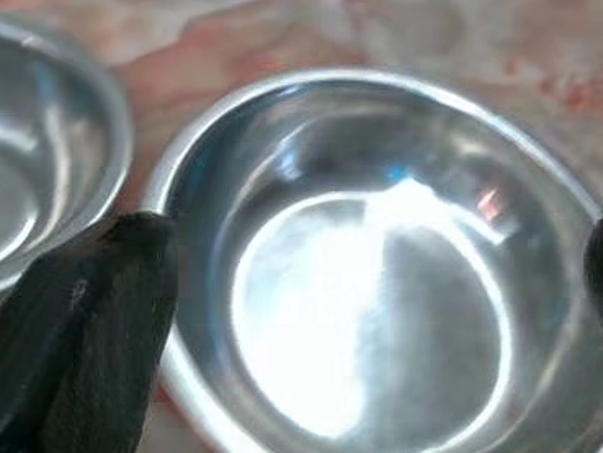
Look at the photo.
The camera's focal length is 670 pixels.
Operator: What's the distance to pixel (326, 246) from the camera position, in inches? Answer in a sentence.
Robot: In this image, the depth of pixel (326, 246) is roughly 10 in.
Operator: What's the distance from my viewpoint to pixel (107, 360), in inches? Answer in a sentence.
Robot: Pixel (107, 360) appears at a camera distance of 3 in.
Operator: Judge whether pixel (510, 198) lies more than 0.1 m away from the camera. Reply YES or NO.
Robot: YES.
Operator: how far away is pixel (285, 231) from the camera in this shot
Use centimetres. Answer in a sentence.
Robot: The estimated depth of pixel (285, 231) from the camera is 26 cm.
